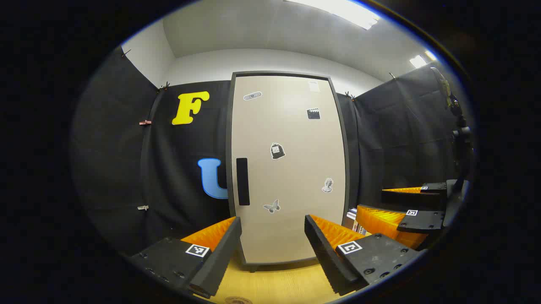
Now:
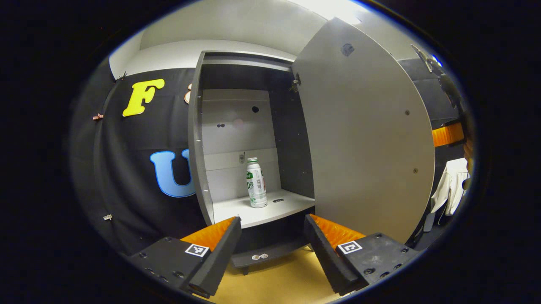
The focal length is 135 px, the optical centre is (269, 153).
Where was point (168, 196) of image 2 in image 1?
[210, 196]
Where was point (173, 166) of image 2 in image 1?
[218, 172]
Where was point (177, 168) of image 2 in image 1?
[221, 173]
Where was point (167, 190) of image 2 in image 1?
[210, 191]
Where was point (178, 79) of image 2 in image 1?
[222, 92]
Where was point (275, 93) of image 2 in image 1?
hidden
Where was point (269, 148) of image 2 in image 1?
hidden
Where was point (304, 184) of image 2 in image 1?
hidden
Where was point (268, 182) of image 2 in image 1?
hidden
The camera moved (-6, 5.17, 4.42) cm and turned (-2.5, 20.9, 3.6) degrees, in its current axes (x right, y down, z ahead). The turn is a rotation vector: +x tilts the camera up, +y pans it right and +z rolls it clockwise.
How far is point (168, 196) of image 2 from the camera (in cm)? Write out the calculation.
In image 1: (210, 196)
Lens distortion: too large to triangulate
Estimated depth ≈ 59.5 cm
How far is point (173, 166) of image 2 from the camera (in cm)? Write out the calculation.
In image 1: (218, 172)
Lens distortion: too large to triangulate
Estimated depth ≈ 63.7 cm
